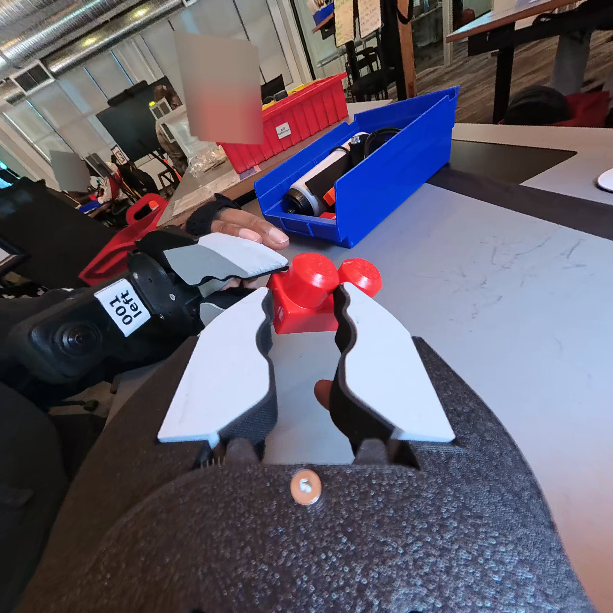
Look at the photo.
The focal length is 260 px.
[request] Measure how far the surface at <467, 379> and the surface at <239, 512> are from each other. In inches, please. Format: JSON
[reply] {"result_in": 8.0}
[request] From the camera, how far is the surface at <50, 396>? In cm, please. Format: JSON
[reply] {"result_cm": 34.4}
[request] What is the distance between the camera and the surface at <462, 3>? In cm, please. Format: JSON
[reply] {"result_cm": 391.2}
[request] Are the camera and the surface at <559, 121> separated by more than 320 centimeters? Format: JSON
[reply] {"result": false}
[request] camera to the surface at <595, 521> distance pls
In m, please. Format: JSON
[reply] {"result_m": 0.128}
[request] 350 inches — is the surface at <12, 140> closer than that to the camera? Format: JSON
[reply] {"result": true}
